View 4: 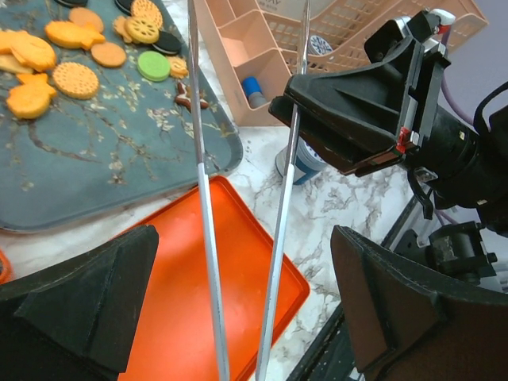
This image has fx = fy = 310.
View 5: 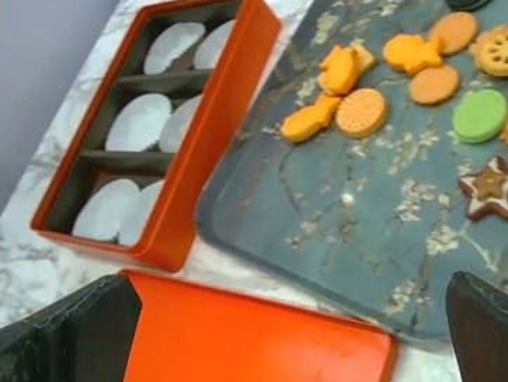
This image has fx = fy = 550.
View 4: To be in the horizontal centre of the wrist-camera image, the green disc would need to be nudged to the right.
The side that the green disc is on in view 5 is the right.
